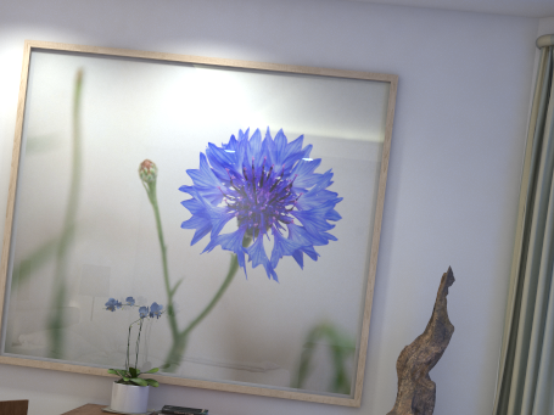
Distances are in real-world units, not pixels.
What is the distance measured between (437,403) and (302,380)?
0.60 meters

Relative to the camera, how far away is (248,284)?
15.7 feet

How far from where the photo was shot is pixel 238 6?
192 inches

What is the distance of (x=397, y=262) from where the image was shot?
4.73 metres

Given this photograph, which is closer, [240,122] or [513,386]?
[513,386]

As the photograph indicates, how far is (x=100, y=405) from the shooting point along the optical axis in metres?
4.76

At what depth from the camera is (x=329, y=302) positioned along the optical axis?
15.5 feet

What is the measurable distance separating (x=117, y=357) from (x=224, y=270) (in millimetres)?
621

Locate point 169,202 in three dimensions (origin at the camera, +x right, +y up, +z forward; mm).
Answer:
(-479, 20, 4835)

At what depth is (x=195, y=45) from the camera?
4.88m

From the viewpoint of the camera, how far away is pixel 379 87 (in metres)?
4.79

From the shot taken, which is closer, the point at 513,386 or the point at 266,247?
the point at 513,386

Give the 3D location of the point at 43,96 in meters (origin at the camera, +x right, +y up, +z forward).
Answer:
(-1.05, 0.50, 4.92)

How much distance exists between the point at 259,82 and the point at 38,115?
1013mm

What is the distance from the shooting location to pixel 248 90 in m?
4.84

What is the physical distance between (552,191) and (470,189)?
0.39 metres

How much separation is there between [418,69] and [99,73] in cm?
142

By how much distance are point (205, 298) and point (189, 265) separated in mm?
163

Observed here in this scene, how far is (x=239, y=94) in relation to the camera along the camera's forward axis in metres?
4.84

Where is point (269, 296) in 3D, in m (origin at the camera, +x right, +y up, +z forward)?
(-0.03, -0.39, 4.76)
